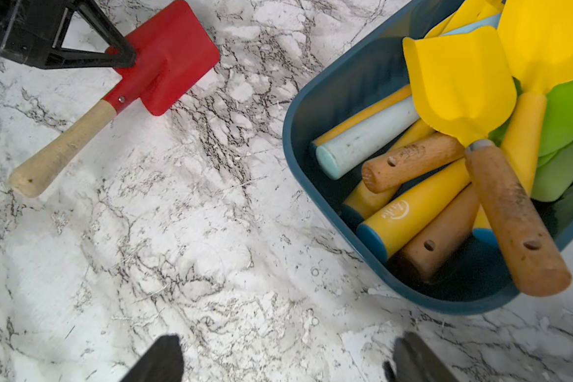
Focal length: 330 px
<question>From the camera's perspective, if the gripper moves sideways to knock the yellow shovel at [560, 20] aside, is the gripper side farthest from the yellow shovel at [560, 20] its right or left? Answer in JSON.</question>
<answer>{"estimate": "left"}</answer>
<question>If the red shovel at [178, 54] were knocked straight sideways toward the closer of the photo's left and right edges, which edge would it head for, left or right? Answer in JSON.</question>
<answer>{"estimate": "left"}</answer>
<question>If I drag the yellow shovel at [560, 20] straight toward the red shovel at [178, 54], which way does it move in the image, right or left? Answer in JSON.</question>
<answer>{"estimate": "left"}</answer>
